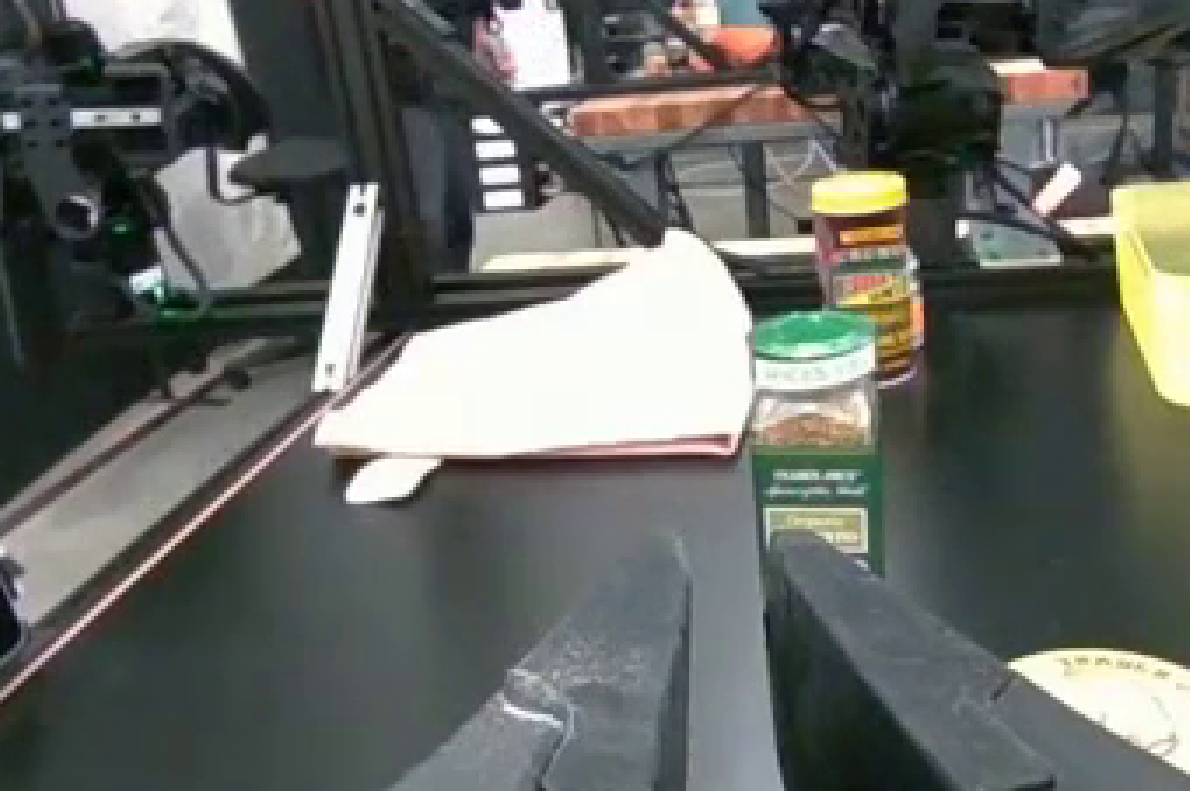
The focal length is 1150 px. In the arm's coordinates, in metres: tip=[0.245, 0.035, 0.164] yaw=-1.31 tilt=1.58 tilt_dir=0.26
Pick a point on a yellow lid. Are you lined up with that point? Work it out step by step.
Yellow lid: at (1153, 701)
Going straight down, the gripper lands: below the picture
Offset right in the picture ≈ 0.068 m
Offset up in the picture ≈ 0.066 m
Picture right, in the arm's axes = (cos(yaw), sin(yaw)) = (cos(-1.31), sin(-1.31)) = (0.258, -0.966)
Picture up, in the arm's axes = (-sin(yaw), cos(yaw)) = (0.966, 0.258)
Move = offset right * picture right + offset up * picture up = 0.068 * (0.258, -0.966) + 0.066 * (0.966, 0.258) = (0.081, -0.049) m
Target = tip + move = (0.245, 0.035) + (0.081, -0.049) = (0.326, -0.014) m
Length of the move = sqrt(0.081^2 + (-0.049)^2) = 0.095 m
Lined up (within 0.02 m)? 0.095 >= 0.02, so no
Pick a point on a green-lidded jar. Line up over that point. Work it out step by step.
Green-lidded jar: at (820, 470)
Going straight down, the gripper lands: below the picture
Offset right in the picture ≈ 0.038 m
Offset up in the picture ≈ 0.259 m
Picture right, in the arm's axes = (cos(yaw), sin(yaw)) = (cos(-1.31), sin(-1.31)) = (0.258, -0.966)
Picture up, in the arm's axes = (-sin(yaw), cos(yaw)) = (0.966, 0.258)
Move = offset right * picture right + offset up * picture up = 0.038 * (0.258, -0.966) + 0.259 * (0.966, 0.258) = (0.260, 0.030) m
Target = tip + move = (0.245, 0.035) + (0.260, 0.030) = (0.505, 0.065) m
Length of the move = sqrt(0.260^2 + 0.030^2) = 0.262 m
Lined up to begin with (within 0.02 m)? 0.262 >= 0.02, so no
